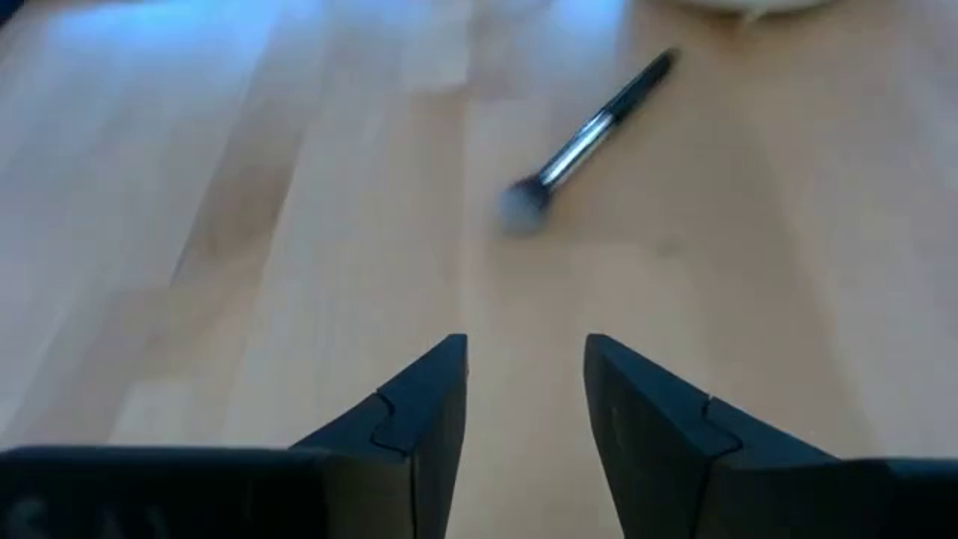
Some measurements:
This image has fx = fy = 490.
left or right of the gripper, the dark handle @ (630, 98)?
a: left
b: right
b: right
Question for the scene: gripper goes 200 mm ahead in its facing direction — is the dark handle @ (630, 98) still beyond it?
a: No
b: Yes
a: No
tcp to the makeup brush @ (524, 199) along the approach axis, how far
a: 15 mm
b: 130 mm
c: 63 mm
d: 30 mm
b: 130 mm
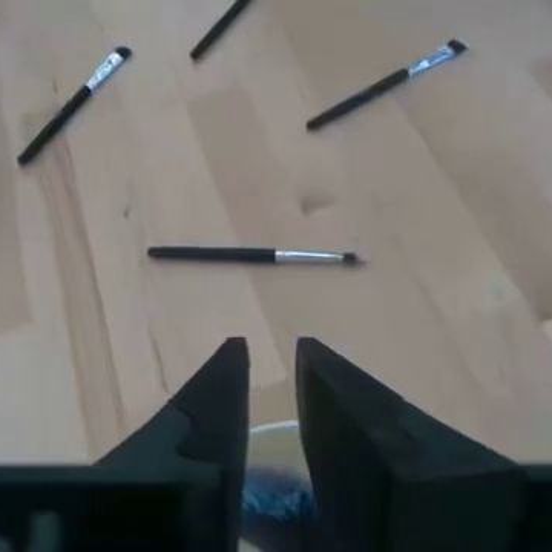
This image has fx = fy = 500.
left or right of the gripper, the dark handle @ (54, 128)?
a: right
b: left
b: left
Question for the scene: gripper goes 500 mm ahead in its facing direction — is the dark handle @ (54, 128) still beyond it?
a: No
b: Yes
a: No
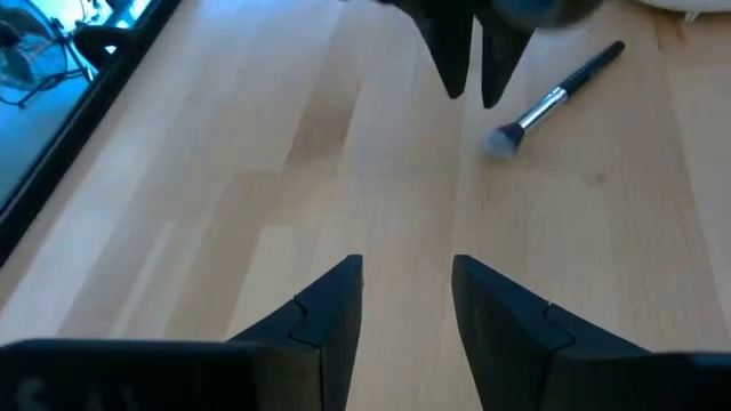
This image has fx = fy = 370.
left or right of the gripper, the makeup brush @ (504, 140)?
a: left
b: right
b: right
Question for the scene: gripper goes 300 mm ahead in its facing direction — is the makeup brush @ (504, 140) still beyond it?
a: Yes
b: No
b: No
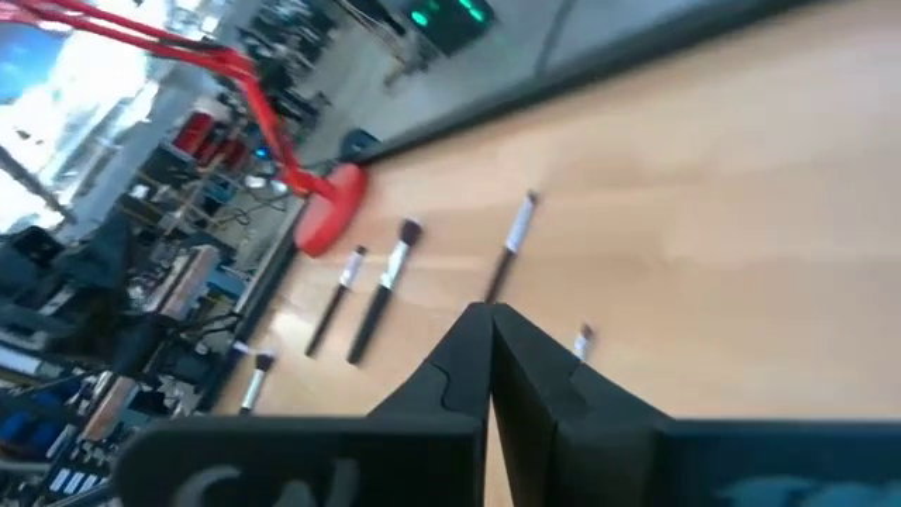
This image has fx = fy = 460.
left or right of the gripper, the dark handle @ (383, 295)?
a: left
b: right
a: left
Question for the scene: gripper goes 600 mm ahead in its facing direction — is the dark handle @ (383, 295) still beyond it?
a: Yes
b: No
b: No
